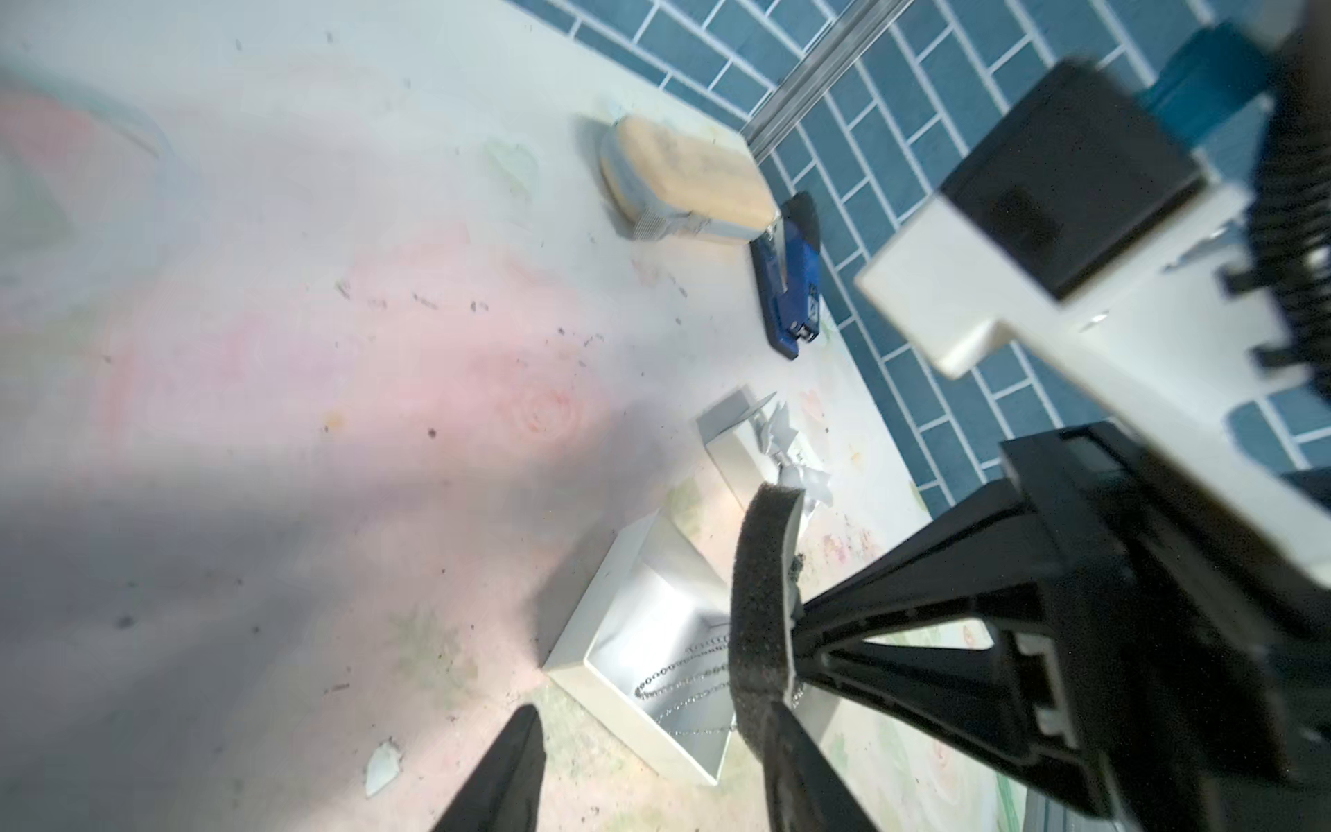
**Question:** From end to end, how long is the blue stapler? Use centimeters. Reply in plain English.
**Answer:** Around 14.5 cm, longest side.

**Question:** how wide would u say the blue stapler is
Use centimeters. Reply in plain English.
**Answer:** Looks like 5.7 cm.

